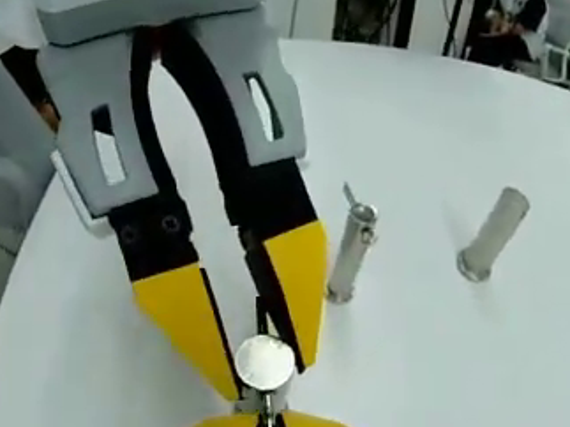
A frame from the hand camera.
[request] What's the range from the camera to the surface at <325, 413>?
[reply] 15.8 centimeters
[request] Which is the closer of the two, the surface at <470, 369> or the surface at <449, 74>?
[reply] the surface at <470, 369>
[request] Find the distance between the surface at <426, 373> and the camera.
[reply] 17.6 centimeters
[request] How far is the surface at <60, 78> from me, looking through this camera?
[reply] 9.8 centimeters
